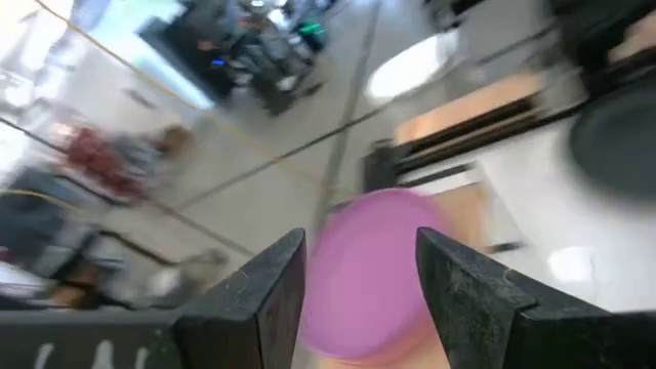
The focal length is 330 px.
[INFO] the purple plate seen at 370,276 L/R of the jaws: Right
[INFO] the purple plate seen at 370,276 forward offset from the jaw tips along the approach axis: 0.20 m
